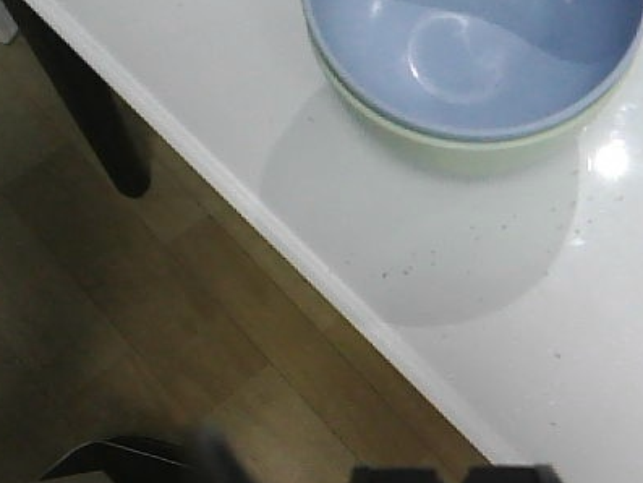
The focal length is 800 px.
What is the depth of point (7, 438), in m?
1.106
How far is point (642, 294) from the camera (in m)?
0.335
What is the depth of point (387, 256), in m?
0.340
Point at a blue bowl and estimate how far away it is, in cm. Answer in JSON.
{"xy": [464, 39], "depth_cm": 35.8}
